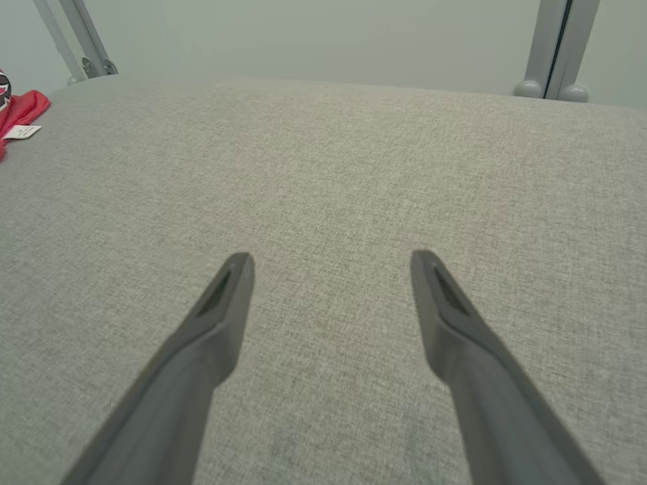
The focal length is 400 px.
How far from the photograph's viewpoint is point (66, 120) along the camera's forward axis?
396mm

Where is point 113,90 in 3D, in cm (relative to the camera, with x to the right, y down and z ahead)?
(-24.4, -17.7, 44.7)

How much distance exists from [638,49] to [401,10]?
1.127ft

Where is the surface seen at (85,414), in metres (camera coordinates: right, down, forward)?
(-0.103, 0.075, 0.170)

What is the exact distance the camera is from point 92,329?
199mm

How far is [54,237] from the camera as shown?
252 millimetres

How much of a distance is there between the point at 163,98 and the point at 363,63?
43.4cm

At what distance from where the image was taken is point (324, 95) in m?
0.370

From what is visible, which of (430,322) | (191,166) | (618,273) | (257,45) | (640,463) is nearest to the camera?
(430,322)

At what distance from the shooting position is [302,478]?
14.3 cm

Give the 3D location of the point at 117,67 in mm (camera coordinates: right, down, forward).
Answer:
(-517, -439, 966)

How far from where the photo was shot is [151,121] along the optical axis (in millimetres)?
358

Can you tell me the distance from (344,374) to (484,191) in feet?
0.455

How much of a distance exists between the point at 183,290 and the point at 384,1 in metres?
0.621

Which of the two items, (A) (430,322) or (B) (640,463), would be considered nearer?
(A) (430,322)

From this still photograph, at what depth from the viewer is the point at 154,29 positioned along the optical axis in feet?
2.786

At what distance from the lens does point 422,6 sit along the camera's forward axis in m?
0.618

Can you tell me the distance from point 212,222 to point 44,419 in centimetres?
12.7

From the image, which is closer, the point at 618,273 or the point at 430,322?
the point at 430,322

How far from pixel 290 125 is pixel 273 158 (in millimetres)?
51

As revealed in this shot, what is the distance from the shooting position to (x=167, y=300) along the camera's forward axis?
20.4cm

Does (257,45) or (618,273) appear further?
(257,45)

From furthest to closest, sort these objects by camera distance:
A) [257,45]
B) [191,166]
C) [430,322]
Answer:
1. [257,45]
2. [191,166]
3. [430,322]
